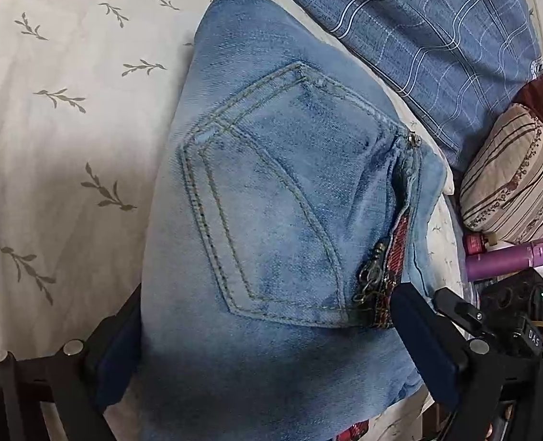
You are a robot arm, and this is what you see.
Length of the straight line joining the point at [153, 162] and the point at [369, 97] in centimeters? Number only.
11.1
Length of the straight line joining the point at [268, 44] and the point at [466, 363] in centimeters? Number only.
13.7
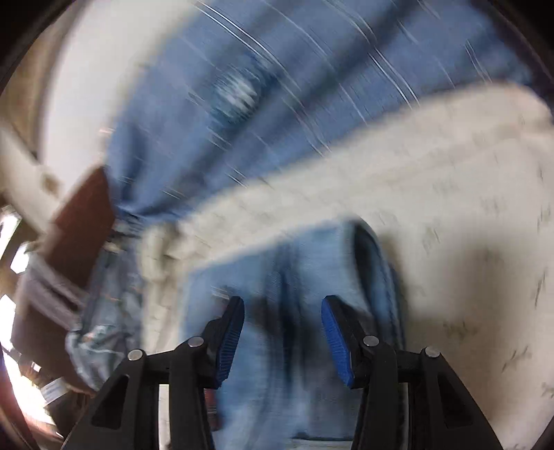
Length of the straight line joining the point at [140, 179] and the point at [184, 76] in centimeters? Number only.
31.2
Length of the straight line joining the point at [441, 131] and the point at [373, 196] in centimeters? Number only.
12.5
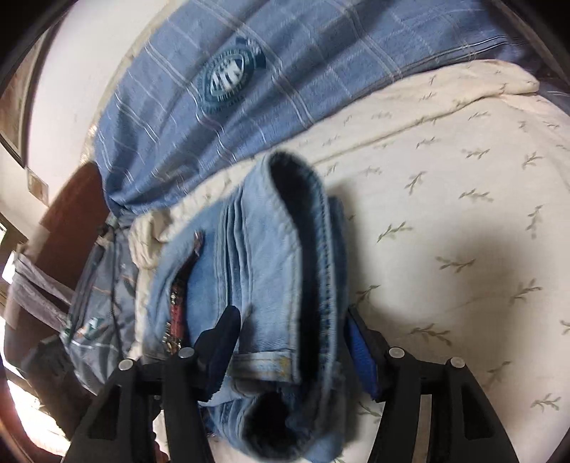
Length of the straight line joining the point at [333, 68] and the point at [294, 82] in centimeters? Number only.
6.6
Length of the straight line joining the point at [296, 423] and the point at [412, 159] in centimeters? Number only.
21.4
